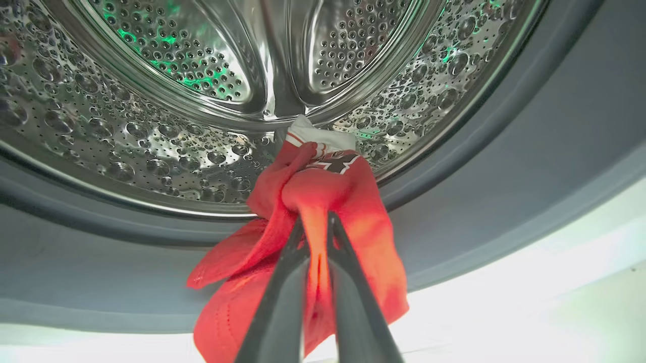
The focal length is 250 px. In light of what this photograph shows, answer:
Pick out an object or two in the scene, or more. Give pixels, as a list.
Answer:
- steel drum (202, 76)

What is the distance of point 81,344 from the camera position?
15.4cm
